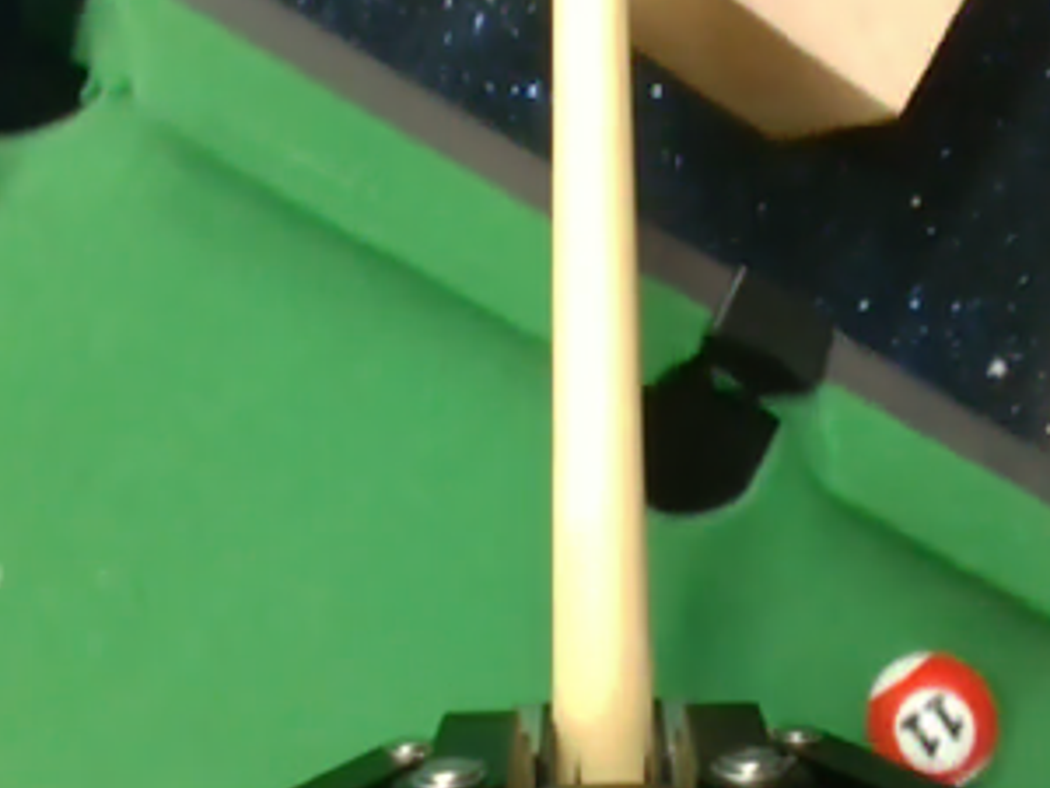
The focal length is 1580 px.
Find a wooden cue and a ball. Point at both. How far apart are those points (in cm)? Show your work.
Wooden cue: pixel (600, 576), depth ~ 17.0 cm
Ball: pixel (936, 712), depth ~ 29.8 cm
Difference across the image ~ 7.8 cm
Depth difference = 29.8 - 17.0 = 12.8 cm
Total distance = sqrt(difference across the image**2 + depth difference**2) = sqrt(7.8**2 + 12.8**2) = 15.0 cm
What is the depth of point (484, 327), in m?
0.291
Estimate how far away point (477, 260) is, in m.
0.275
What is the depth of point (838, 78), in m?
0.313
